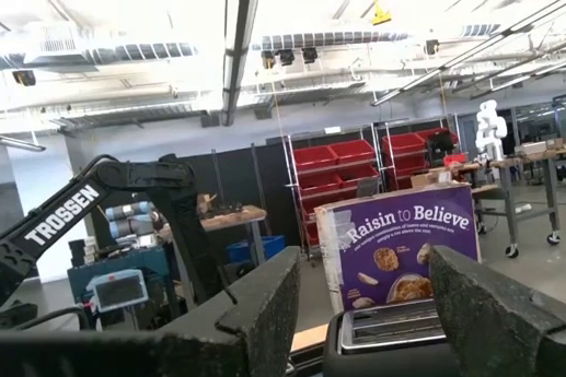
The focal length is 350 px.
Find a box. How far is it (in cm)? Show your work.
Location: (383, 230)
Opposite edges: (323, 259), (475, 232)
Apparent size = sqrt((475 - 323)**2 + (259 - 232)**2) = 154 px
Real size ~ 20.6 cm
Depth = focal length * real size / apparent size = 350 * 20.6 / 154 = 46.8 cm
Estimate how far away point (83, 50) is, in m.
3.199
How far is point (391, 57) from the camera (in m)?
4.760
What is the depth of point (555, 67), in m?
5.012
